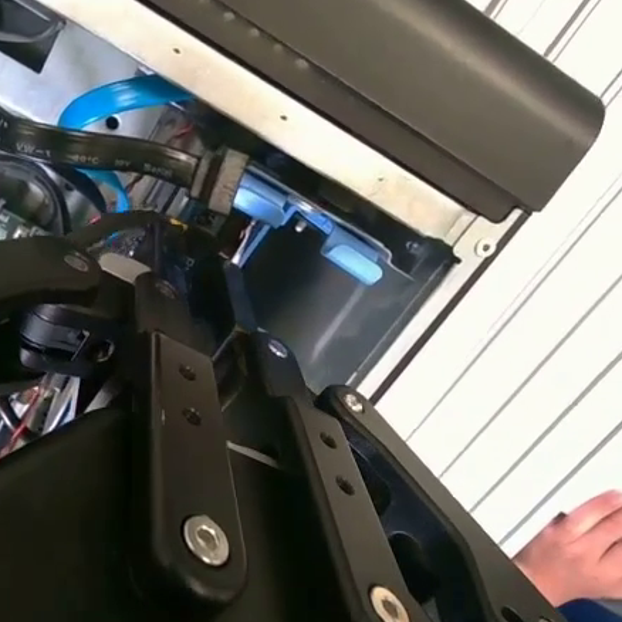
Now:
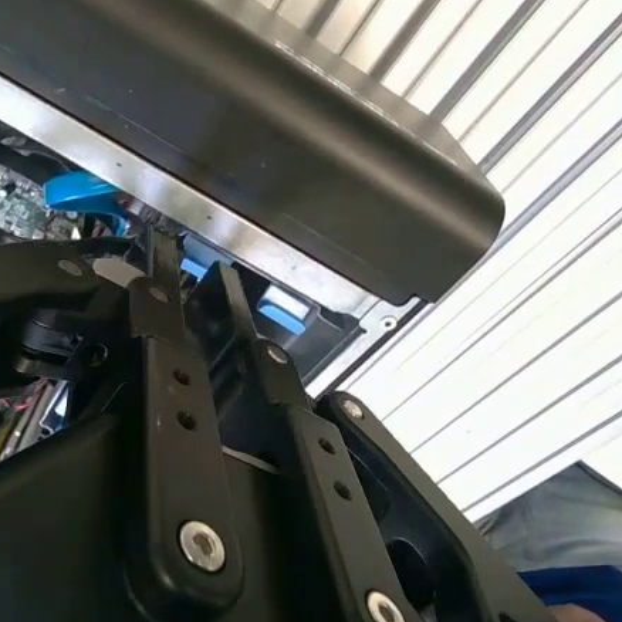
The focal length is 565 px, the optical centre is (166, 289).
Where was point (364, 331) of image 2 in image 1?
[458, 261]
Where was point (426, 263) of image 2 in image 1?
[528, 163]
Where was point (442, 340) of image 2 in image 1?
[435, 369]
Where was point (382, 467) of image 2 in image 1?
on the gripper
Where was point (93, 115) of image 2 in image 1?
out of view
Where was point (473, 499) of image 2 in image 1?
hidden
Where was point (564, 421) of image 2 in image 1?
[562, 449]
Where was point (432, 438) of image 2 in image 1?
hidden
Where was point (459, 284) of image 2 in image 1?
hidden
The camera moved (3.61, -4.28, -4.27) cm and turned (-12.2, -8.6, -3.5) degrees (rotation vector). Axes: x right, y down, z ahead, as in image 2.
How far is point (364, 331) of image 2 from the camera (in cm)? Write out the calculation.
In image 1: (458, 261)
Lens distortion: small
Corrected for the turn = (458, 261) rotated by (12.2, 8.6, 3.5) degrees = (593, 151)
Disparity in x = 593 − 364 = 229 px
Pixels from centre = 593 − 166 = 427 px
Depth = (focal length × move right − pixels from centre × move ahead) / disparity = (565 × 3.61 − 427 × (-4.27)) / 229 = (2039.65 − (-1823.29)) / 229 = 3862.94 / 229 = 16.9 cm
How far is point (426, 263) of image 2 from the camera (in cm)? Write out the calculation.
In image 1: (528, 163)
Lens distortion: small
Corrected for the turn = (528, 163) rotated by (12.2, 8.6, 3.5) degrees = (710, 33)
Disparity in x = 710 − 426 = 284 px
Pixels from centre = 710 − 166 = 544 px
Depth = (focal length × move right − pixels from centre × move ahead) / disparity = (565 × 3.61 − 544 × (-4.27)) / 284 = (2039.65 − (-2322.88)) / 284 = 4362.53 / 284 = 15.4 cm
